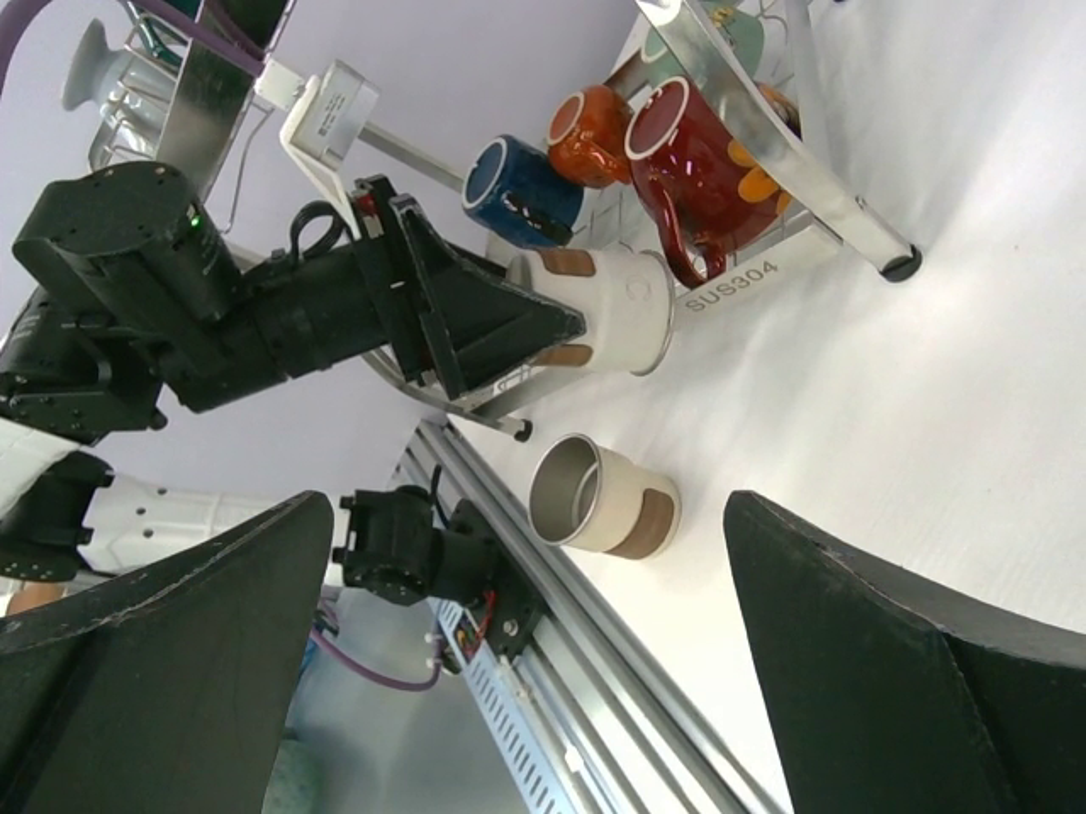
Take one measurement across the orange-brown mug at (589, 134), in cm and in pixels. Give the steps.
Real size ≈ 8.0 cm
Opposite edges: (588, 187), (591, 87)
Size in the image = sqrt((591 - 588)^2 + (187 - 87)^2) = 100 px
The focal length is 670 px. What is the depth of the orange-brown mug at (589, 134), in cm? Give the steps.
Depth = focal length * real size / size in the image = 670 * 8.0 / 100 = 53.6 cm
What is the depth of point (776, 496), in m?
0.411
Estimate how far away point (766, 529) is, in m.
0.125
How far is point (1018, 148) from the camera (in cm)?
35.7
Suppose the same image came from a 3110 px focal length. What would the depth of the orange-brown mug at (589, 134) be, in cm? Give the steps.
Depth = focal length * real size / size in the image = 3110 * 8.0 / 100 = 248.8 cm
